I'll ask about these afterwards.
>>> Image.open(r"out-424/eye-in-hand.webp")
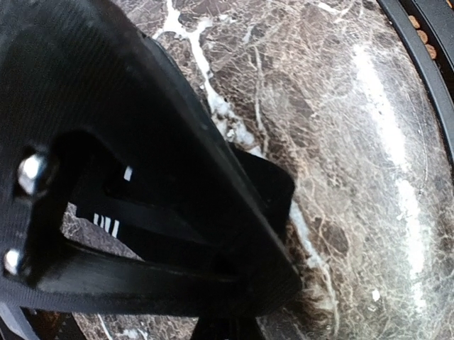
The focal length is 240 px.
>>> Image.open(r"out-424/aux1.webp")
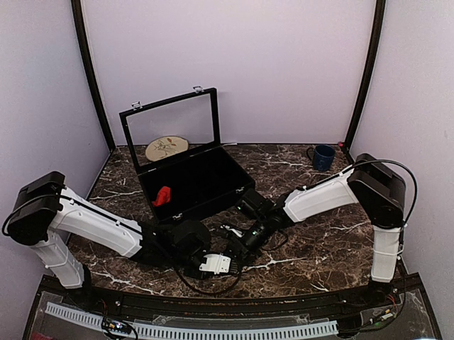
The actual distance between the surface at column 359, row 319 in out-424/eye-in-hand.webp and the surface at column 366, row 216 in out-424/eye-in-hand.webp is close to 4.6 centimetres.
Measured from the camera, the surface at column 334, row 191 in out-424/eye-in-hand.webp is 9.0 centimetres away.
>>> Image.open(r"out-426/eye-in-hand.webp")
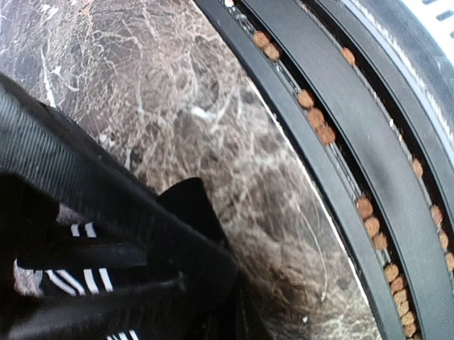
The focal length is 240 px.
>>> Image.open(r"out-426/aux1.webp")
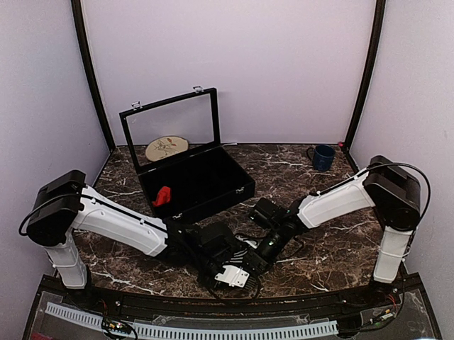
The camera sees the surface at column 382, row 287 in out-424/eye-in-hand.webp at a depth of 7.7 centimetres.
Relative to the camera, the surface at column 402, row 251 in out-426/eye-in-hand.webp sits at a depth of 7.7 centimetres.
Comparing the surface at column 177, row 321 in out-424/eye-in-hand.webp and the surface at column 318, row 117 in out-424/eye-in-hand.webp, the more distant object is the surface at column 177, row 321 in out-424/eye-in-hand.webp.
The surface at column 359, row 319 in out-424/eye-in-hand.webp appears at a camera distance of 8.0 centimetres.
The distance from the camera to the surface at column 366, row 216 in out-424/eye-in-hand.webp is 8.3 centimetres.
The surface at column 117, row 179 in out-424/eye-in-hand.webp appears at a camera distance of 8.0 centimetres.
